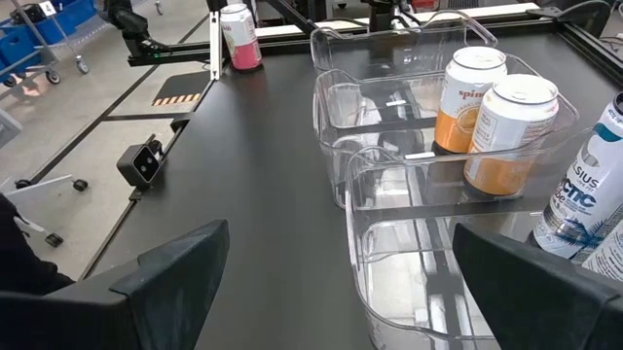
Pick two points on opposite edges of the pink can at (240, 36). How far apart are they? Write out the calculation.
Real size ≈ 6.1 cm
Endpoints: (226, 40), (254, 34)
Apparent size = sqrt((254 - 226)^2 + (40 - 34)^2) = 29 px
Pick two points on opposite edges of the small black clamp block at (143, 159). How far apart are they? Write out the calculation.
Real size ≈ 5.1 cm
Endpoints: (128, 148), (157, 171)
Apparent size = sqrt((157 - 128)^2 + (171 - 148)^2) = 37 px
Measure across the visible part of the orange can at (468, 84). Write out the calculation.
Real size ≈ 12.6 cm
Endpoints: (439, 144), (487, 48)
Apparent size = sqrt((487 - 439)^2 + (144 - 48)^2) = 107 px
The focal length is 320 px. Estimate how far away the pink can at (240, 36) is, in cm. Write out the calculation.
Distance from the camera = focal length * real size / apparent size = 320 * 6.1 / 29 = 67.3 cm
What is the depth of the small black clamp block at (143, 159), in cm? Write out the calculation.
Distance from the camera = focal length * real size / apparent size = 320 * 5.1 / 37 = 44.1 cm
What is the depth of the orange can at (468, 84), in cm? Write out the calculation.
Distance from the camera = focal length * real size / apparent size = 320 * 12.6 / 107 = 37.7 cm
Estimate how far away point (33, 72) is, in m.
3.099
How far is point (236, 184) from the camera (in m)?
0.443
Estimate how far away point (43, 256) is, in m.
1.477
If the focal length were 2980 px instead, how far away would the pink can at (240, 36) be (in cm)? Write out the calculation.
Distance from the camera = focal length * real size / apparent size = 2980 * 6.1 / 29 = 626.8 cm
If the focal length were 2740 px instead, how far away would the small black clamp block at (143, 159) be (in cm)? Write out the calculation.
Distance from the camera = focal length * real size / apparent size = 2740 * 5.1 / 37 = 377.7 cm
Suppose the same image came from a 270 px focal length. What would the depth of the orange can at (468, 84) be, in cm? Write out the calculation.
Distance from the camera = focal length * real size / apparent size = 270 * 12.6 / 107 = 31.8 cm
